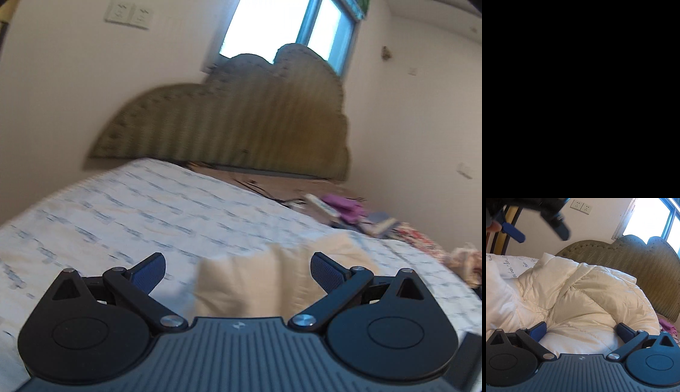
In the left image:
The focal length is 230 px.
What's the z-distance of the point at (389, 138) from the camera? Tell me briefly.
In camera coordinates, the point at (389, 138) has a depth of 1.746m.
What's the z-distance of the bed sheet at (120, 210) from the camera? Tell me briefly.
In camera coordinates, the bed sheet at (120, 210) has a depth of 0.379m.
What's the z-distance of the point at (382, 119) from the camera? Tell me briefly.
In camera coordinates, the point at (382, 119) has a depth of 1.776m.
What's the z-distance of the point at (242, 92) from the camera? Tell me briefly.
In camera coordinates, the point at (242, 92) has a depth of 0.921m.
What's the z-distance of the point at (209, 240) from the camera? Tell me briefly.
In camera coordinates, the point at (209, 240) has a depth of 0.411m.
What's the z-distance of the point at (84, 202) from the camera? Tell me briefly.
In camera coordinates, the point at (84, 202) has a depth of 0.342m.
